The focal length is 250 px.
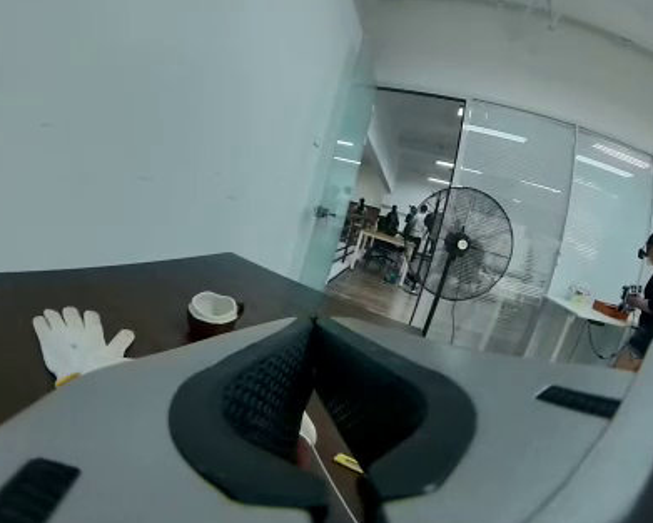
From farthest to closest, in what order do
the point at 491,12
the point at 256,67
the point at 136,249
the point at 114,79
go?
the point at 491,12
the point at 256,67
the point at 136,249
the point at 114,79

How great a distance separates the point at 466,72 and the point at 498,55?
1.510ft

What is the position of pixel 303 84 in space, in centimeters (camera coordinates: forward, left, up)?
(113.9, 12.3, 95.3)

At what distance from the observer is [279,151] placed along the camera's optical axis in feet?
3.897

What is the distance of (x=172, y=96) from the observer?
0.546m

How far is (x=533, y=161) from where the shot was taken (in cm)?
207.8

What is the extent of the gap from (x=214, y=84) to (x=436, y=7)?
3200 millimetres

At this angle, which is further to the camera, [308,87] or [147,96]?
[308,87]

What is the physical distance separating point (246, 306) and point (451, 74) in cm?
300.3

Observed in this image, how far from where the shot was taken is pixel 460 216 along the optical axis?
1.914 m

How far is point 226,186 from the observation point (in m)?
0.929

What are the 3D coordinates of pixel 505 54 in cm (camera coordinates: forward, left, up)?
(184.6, -206.2, 214.7)

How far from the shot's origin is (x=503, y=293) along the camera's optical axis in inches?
97.01

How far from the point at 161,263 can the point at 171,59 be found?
0.634m

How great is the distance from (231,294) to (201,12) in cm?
87.8

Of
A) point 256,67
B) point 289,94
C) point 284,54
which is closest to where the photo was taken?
point 256,67

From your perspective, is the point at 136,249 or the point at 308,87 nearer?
the point at 136,249

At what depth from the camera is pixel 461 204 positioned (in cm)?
189.4

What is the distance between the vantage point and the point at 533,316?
2383 mm

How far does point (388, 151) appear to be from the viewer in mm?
3325

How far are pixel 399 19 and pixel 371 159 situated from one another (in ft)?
6.428

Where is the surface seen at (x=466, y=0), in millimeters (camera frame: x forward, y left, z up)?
(1758, -1777, 2957)

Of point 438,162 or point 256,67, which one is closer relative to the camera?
point 256,67
